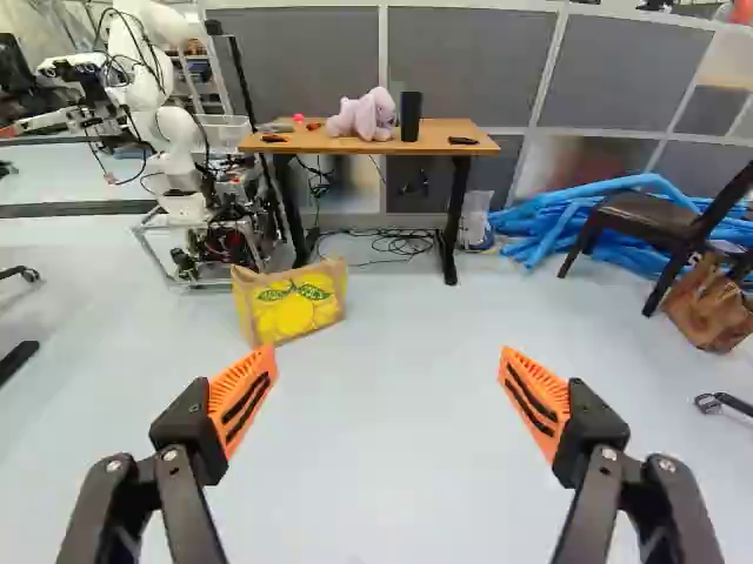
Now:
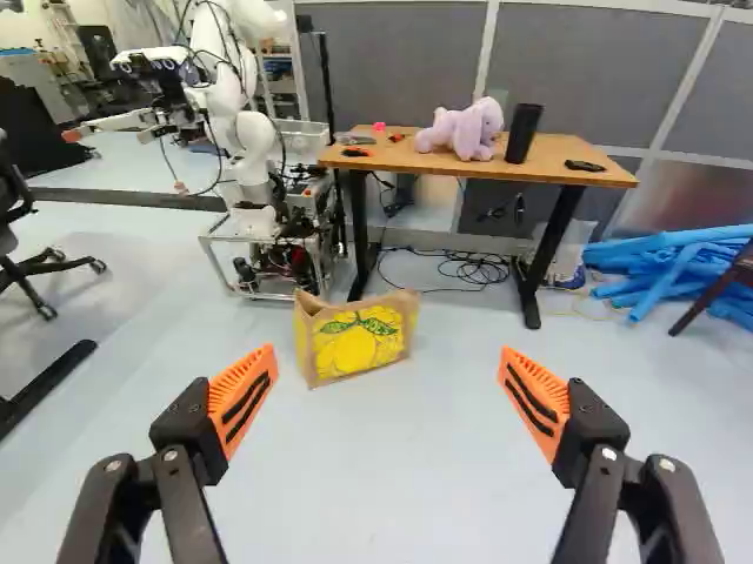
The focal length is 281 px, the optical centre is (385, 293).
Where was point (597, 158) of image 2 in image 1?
[476, 134]
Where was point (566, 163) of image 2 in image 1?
[449, 139]
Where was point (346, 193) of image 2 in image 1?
[275, 182]
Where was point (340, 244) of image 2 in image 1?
[278, 231]
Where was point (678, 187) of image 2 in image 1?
[555, 157]
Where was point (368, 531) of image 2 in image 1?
[313, 450]
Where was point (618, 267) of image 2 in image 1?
[521, 230]
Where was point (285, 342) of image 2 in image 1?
[230, 320]
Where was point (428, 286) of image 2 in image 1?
[363, 260]
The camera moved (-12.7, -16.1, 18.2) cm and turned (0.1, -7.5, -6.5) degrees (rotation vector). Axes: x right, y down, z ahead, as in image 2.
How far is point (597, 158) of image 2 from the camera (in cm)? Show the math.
In image 1: (476, 134)
Lens distortion: small
Corrected for the turn = (476, 134) rotated by (-0.1, 7.5, 6.5) degrees = (537, 140)
Shift in x = 537 - 597 = -60 px
Pixels from centre = 537 - 385 = 152 px
Depth = (focal length · move right - pixels from centre · move ahead) / shift = (281 · (-12.7) - 152 · 18.2) / (-60) = (-3568.7 - 2766.4) / (-60) = -6335.1 / (-60) = 105.6 cm
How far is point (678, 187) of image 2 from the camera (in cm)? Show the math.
In image 1: (555, 157)
Lens distortion: too large to triangulate
Estimated depth ≈ 136.3 cm
